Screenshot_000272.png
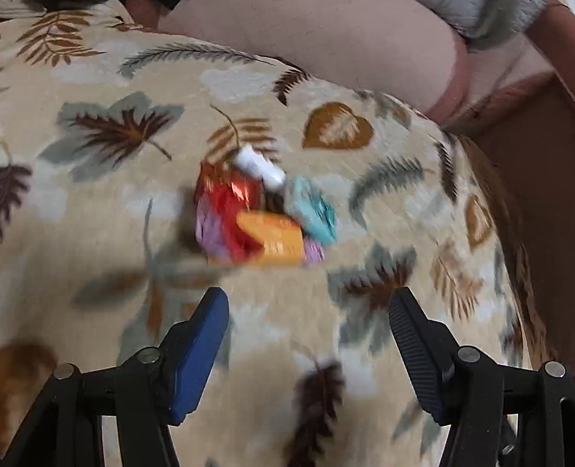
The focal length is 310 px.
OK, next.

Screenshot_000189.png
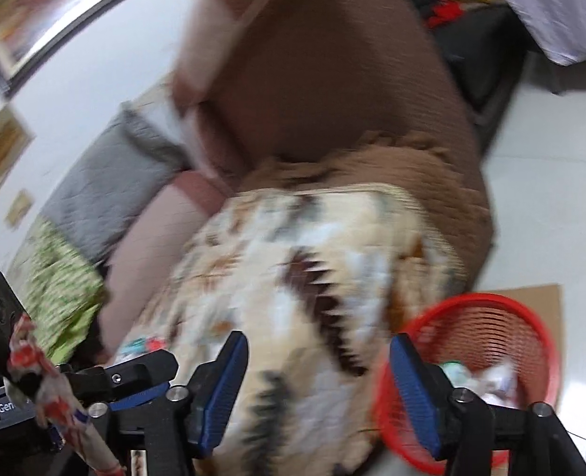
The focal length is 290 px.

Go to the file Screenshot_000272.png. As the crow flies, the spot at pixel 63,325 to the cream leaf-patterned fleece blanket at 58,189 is 5.1 inches.
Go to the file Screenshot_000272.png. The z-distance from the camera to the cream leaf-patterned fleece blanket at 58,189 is 9.5 inches.
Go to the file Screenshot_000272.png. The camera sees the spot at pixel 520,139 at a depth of 25.1 inches.
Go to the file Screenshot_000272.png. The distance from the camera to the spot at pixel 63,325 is 8.0 inches.
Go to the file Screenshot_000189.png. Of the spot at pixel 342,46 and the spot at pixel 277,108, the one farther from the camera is the spot at pixel 277,108.
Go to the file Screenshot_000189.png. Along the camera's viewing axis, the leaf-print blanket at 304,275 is 14.0 inches out.
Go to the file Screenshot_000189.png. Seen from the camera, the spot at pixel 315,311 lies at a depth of 12.5 inches.
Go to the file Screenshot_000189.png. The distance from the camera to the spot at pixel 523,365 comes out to 10.0 inches.
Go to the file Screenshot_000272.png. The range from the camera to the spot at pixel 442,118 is 27.0 inches.
